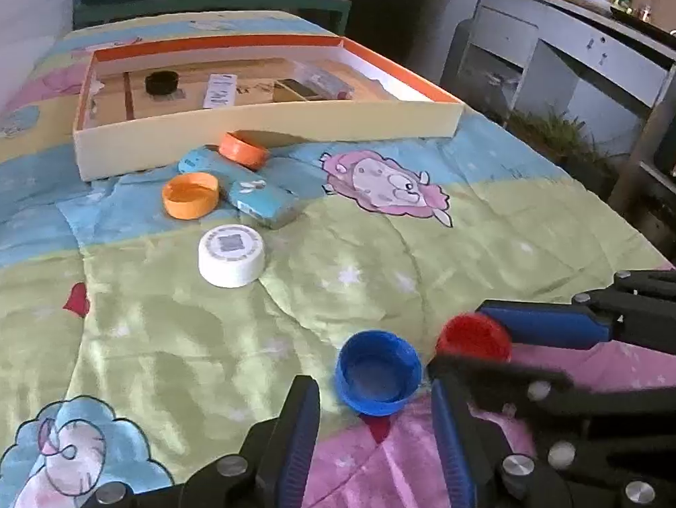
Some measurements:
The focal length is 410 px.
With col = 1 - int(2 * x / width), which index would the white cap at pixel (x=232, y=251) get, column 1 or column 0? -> Column 1.
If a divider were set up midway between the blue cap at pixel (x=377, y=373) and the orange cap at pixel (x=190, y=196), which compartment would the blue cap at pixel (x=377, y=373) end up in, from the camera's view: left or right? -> Right.
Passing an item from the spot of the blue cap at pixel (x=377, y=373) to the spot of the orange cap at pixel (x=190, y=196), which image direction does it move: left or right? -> Left.
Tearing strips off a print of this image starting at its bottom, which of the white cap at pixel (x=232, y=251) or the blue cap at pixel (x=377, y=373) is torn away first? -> The blue cap.
